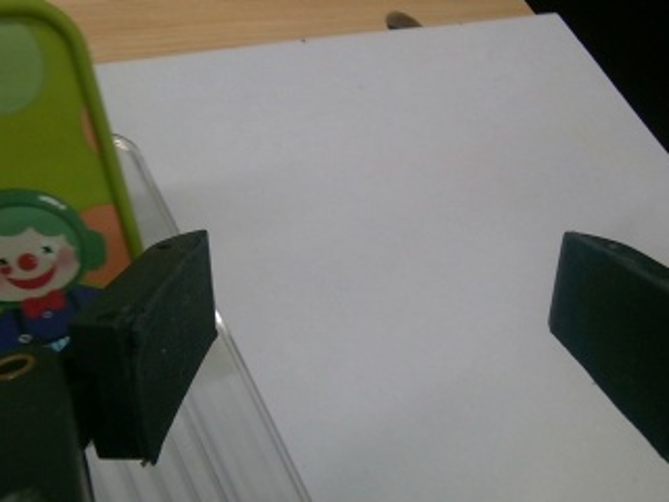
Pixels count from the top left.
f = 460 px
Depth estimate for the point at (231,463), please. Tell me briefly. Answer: 20.6 cm, roughly.
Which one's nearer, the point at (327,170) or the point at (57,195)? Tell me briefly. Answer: The point at (57,195).
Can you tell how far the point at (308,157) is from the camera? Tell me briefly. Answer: Roughly 30.3 cm.
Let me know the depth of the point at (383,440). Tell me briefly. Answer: Roughly 24.1 cm.
